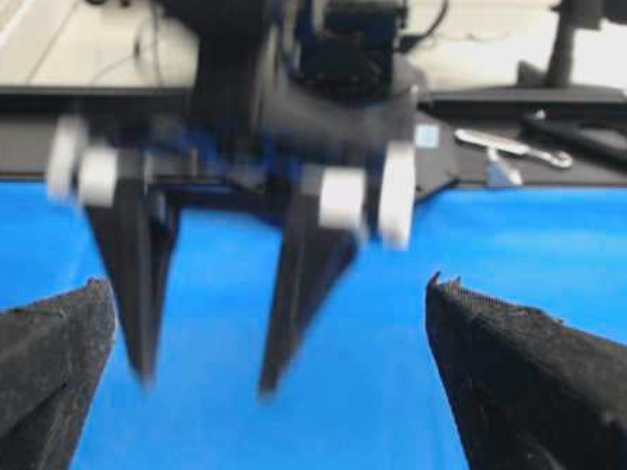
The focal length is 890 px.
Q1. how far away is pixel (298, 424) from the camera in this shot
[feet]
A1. around 1.8 feet

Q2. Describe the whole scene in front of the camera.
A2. A blurry black robotic gripper with white parts is in the middle of the view, above a bright blue surface. Dark textured gripper fingers come in from the lower left and lower right edges. Behind the blue area is a dark ledge with a metal tool on it, and a pale floor shows beyond.

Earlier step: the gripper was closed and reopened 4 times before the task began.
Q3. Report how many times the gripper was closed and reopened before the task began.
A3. The gripper was closed and reopened 4 times.

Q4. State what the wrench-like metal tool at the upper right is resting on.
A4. The metal tool is resting on the dark surface beyond the blue area.

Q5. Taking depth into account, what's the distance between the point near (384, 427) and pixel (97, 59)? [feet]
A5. around 7.7 feet

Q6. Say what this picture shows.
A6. It shows a close view of a bright blue work surface with dark gripper fingers at the edges and a blurry black robotic gripper ahead.

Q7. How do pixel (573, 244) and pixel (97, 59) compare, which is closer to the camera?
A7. pixel (573, 244)

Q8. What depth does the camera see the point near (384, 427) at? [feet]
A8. around 1.8 feet

